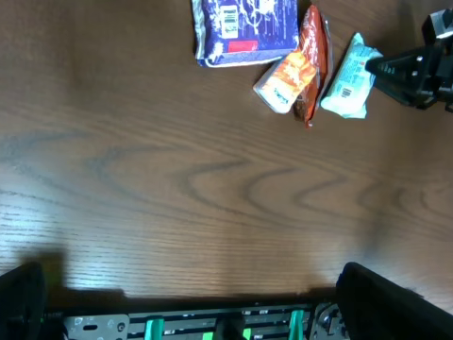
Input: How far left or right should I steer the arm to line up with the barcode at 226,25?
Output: Right: 4.1 cm
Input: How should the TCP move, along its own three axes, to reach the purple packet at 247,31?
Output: Right: 6.6 cm, then up: 6.1 cm, then forward: 31.2 cm
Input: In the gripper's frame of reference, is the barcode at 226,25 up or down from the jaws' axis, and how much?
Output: Up: 6.8 cm
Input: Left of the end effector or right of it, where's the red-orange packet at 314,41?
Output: Right
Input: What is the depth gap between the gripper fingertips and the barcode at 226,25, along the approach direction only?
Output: 30.3 cm
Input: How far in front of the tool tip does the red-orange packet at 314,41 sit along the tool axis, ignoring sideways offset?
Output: 37.5 cm
